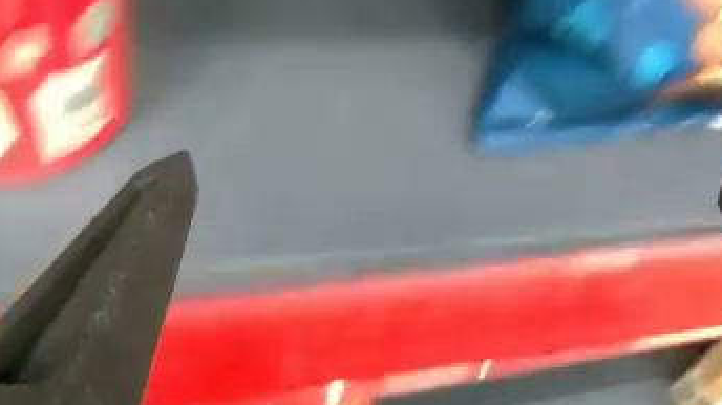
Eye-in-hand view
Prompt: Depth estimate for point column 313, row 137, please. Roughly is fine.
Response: 259 millimetres

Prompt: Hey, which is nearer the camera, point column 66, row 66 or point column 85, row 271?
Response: point column 85, row 271

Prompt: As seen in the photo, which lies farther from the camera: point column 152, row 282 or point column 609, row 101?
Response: point column 609, row 101

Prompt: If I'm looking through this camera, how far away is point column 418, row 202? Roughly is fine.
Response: 245 millimetres

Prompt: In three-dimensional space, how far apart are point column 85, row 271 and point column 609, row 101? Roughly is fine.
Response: 213 millimetres

